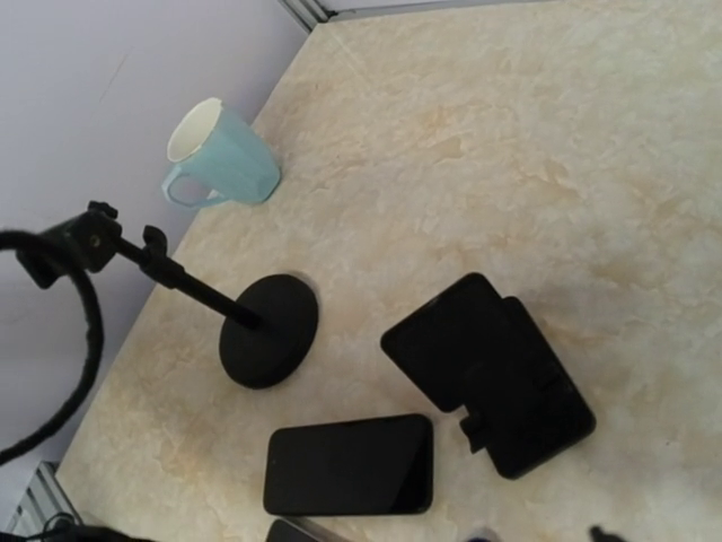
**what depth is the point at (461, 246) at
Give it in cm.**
45.8 cm.

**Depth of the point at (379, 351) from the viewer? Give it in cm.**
45.7 cm.

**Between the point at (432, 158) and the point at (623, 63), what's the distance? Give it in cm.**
18.8 cm.

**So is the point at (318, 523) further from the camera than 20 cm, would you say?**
Yes.

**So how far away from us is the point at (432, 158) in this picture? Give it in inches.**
20.6 in.

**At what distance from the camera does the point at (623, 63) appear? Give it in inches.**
17.5 in.

